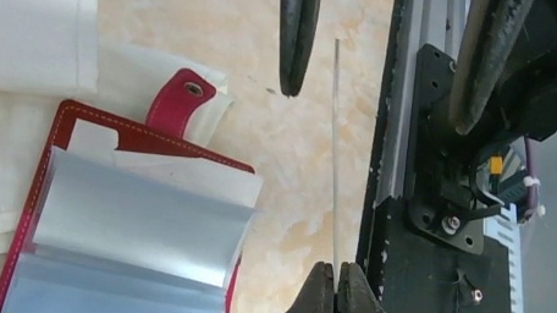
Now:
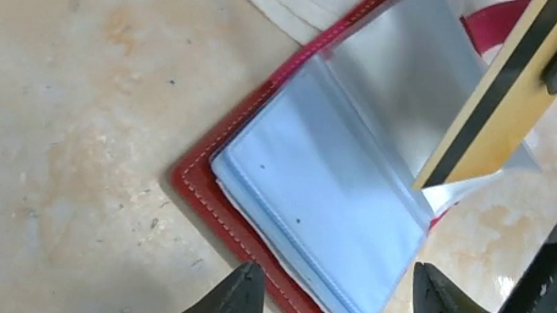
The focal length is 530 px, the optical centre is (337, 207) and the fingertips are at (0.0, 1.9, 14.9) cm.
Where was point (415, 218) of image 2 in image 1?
[204, 305]
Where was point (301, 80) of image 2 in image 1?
[15, 288]
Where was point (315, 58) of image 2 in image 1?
[22, 256]
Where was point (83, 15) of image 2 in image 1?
out of view
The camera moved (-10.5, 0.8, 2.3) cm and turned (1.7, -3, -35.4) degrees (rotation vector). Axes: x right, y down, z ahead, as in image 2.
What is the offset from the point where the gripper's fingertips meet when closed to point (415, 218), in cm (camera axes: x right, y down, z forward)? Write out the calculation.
In image 1: (204, 305)
Lens distortion: small
Corrected for the turn = (204, 305) rotated by (-1.7, 3, 35.4) degrees = (195, 233)
Shift in x = 195 - 415 = -220 px
Pixels from centre = 195 - 337 = -142 px
Depth = (focal length × move right - pixels from centre × move ahead) / shift = (530 × (-10.5) - (-142) × 2.3) / (-220) = (-5565 - (-326.6)) / (-220) = -5238.4 / (-220) = 23.8 cm
Right of the camera = (x - centre x) × depth / focal length = (415 - 337) × 23.8 / 530 = 3.5 cm
Down from the camera = (y - centre y) × depth / focal length = (218 - 207) × 23.8 / 530 = 0.5 cm
From the fingertips = (right, down, depth) - fingertips = (3.5, 0.5, 23.8) - (0.0, 1.9, 14.9) = (3.5, -1.4, 8.9) cm
Between the fingers? no
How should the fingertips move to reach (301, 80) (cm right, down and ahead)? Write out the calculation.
In image 1: (15, 288)
Lens distortion: small
Corrected for the turn = (15, 288) rotated by (-1.7, 3, 35.4) degrees = (58, 113)
Shift in x = 58 - 301 = -243 px
Pixels from centre = 58 - 337 = -279 px
Depth = (focal length × move right - pixels from centre × move ahead) / shift = (530 × (-10.5) - (-279) × 2.3) / (-243) = (-5565 - (-641.7)) / (-243) = -4923.3 / (-243) = 20.3 cm
Right of the camera = (x - centre x) × depth / focal length = (301 - 337) × 20.3 / 530 = -1.4 cm
Down from the camera = (y - centre y) × depth / focal length = (80 - 207) × 20.3 / 530 = -4.9 cm
From the fingertips = (right, down, depth) - fingertips = (-1.4, -4.9, 20.3) - (0.0, 1.9, 14.9) = (-1.4, -6.8, 5.4) cm
Between the fingers? no
